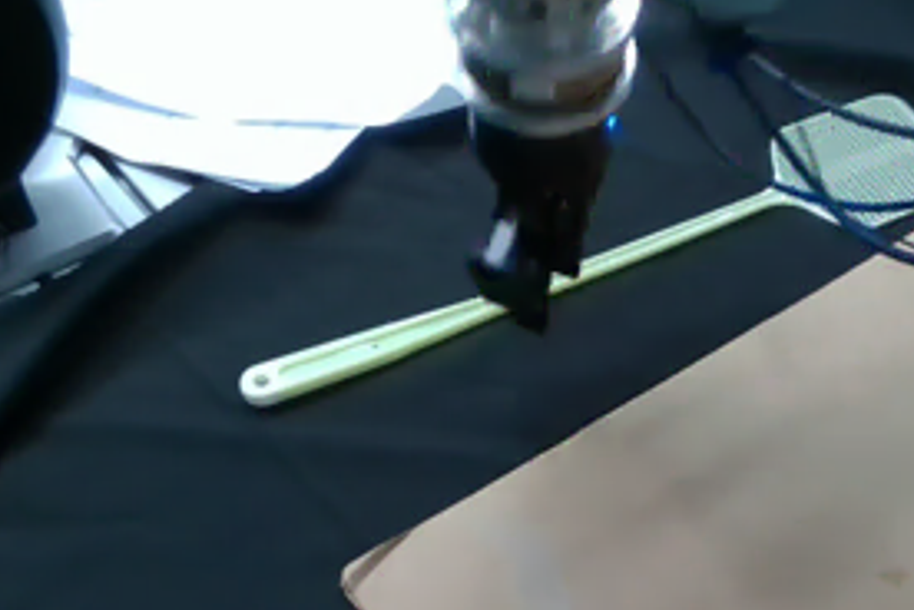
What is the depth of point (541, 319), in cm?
85.6
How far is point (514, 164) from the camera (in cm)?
74.7
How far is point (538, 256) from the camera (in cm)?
81.2
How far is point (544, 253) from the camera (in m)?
0.809
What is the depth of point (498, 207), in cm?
77.3
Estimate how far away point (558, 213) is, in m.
0.791
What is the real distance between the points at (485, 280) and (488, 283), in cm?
0.4
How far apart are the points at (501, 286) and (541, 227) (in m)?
0.037
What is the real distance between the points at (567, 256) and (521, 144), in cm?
15.1
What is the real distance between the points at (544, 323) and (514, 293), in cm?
7.2
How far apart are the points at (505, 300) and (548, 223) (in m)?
0.048
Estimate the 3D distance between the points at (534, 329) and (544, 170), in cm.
13.2
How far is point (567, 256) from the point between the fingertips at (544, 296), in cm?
2.6
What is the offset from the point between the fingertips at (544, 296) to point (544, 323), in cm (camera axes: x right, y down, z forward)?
0.2, 1.7, -2.5
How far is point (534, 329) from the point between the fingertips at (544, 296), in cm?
3.3
